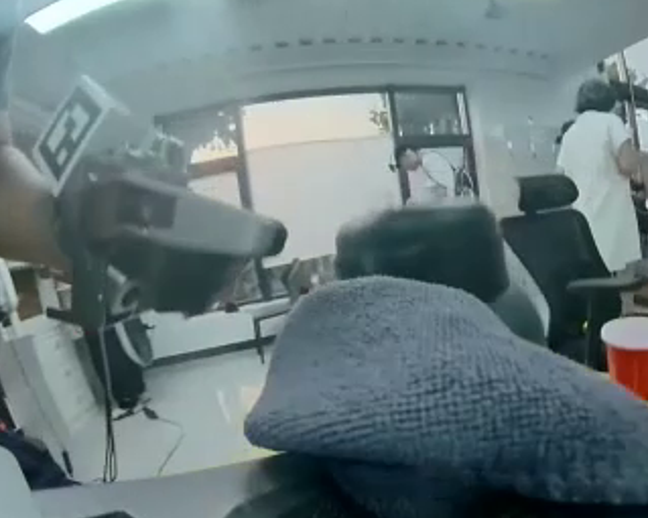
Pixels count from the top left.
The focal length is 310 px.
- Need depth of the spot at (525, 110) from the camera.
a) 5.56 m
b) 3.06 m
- b
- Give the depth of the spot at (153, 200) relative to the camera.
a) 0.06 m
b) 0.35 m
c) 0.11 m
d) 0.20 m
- d
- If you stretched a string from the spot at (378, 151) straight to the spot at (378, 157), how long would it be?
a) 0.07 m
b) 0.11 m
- a
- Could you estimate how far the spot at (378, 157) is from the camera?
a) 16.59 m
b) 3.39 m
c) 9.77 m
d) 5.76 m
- b
